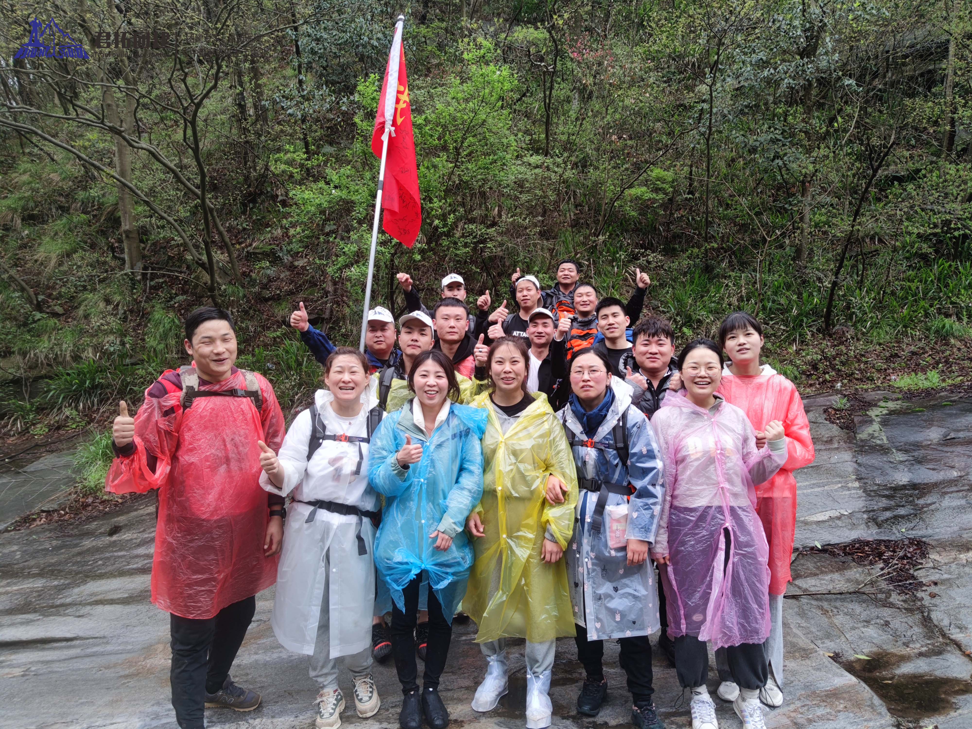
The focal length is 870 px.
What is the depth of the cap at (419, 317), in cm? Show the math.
Edge pixels: (399, 322), (432, 320)
Physical span across the view ≈ 17.0 cm
Span in pixels = √((432 - 399)² + (322 - 320)²) = 33 px
Distance = focal length × physical span / span in pixels = 870 × 17.0 / 33 = 448.2 cm
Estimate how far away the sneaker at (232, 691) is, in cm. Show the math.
Edge pixels: (205, 694), (261, 699)
Physical span across the view ≈ 24.2 cm
Span in pixels = √((261 - 205)² + (699 - 694)²) = 56 px
Distance = focal length × physical span / span in pixels = 870 × 24.2 / 56 = 376.0 cm
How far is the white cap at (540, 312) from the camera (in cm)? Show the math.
Edge pixels: (528, 317), (553, 316)
Physical span across the view ≈ 14.9 cm
Span in pixels = √((553 - 528)² + (317 - 316)²) = 25 px
Distance = focal length × physical span / span in pixels = 870 × 14.9 / 25 = 518.5 cm
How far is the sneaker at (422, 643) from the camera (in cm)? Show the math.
Edge pixels: (424, 621), (422, 660)
Physical span across the view ≈ 20.3 cm
Span in pixels = √((424 - 422)² + (660 - 621)²) = 39 px
Distance = focal length × physical span / span in pixels = 870 × 20.3 / 39 = 452.8 cm
